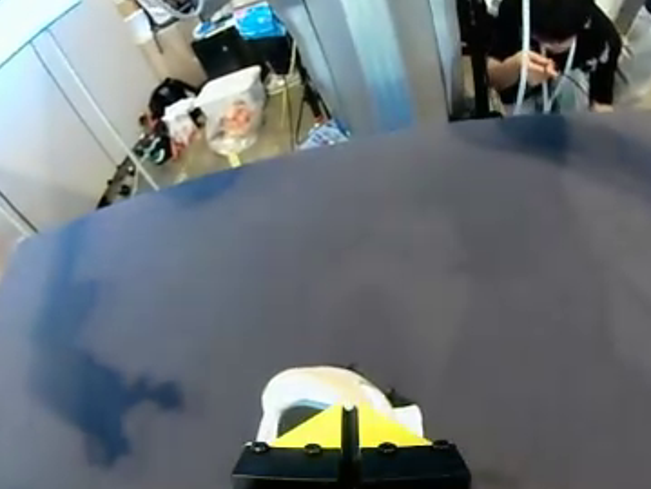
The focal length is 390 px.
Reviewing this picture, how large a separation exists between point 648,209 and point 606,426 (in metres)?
0.226

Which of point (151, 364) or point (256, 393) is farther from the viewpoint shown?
point (151, 364)

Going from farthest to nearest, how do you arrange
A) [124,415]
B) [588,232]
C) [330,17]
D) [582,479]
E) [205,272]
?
[330,17], [205,272], [124,415], [588,232], [582,479]

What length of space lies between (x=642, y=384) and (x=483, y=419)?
131 mm

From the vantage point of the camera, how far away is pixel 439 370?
0.886ft

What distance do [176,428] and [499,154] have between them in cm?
43.8

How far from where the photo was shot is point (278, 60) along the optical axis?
7.643 ft

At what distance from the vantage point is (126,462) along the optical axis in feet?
0.977

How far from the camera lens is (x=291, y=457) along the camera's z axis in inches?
3.07

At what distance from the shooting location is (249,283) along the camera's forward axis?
389mm

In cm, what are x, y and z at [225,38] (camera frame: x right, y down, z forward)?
(-66.2, -133.1, 217.4)

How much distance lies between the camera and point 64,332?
45.1cm

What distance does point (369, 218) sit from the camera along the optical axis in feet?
1.287

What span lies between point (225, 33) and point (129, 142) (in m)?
1.029

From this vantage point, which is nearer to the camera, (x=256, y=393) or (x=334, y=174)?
(x=256, y=393)

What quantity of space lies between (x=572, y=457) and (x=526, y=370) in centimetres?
7.7

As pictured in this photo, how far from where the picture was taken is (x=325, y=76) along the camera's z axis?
0.782 meters

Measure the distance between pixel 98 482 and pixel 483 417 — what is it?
1.232 ft

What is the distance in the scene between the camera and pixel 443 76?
734mm

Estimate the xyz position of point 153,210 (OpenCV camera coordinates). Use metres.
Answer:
(-0.265, -0.053, 0.548)

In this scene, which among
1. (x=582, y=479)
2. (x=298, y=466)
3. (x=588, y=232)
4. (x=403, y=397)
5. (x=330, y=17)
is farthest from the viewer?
(x=330, y=17)

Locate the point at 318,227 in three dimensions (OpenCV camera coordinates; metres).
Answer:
(-0.008, -0.018, 0.407)

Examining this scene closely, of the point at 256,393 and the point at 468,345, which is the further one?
the point at 256,393
